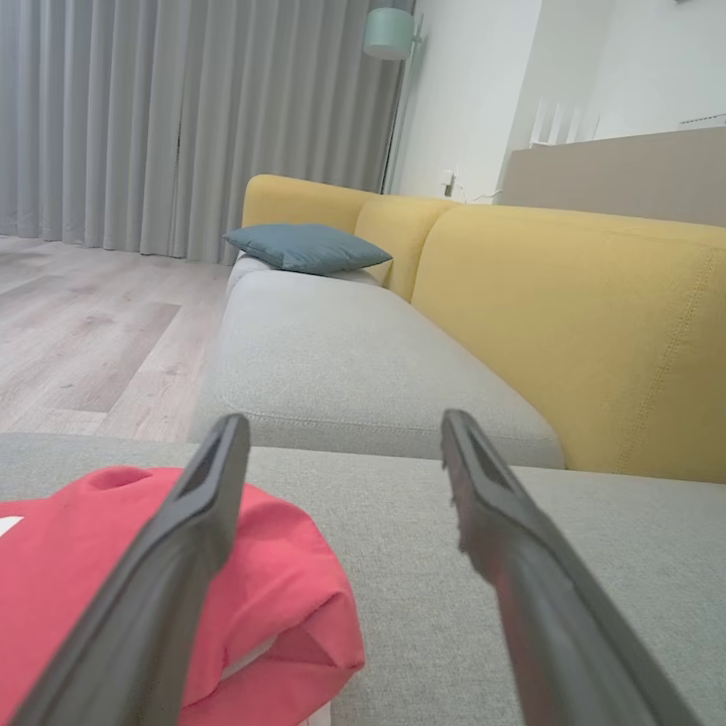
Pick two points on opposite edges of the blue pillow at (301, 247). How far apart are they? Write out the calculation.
Actual span: about 65.6 cm
Opposite edges: (224, 237), (392, 259)
Span in the image = sqrt((392 - 224)^2 + (259 - 237)^2) = 169 px
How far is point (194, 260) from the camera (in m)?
3.647
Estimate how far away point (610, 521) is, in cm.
45.3
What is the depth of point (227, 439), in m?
0.096
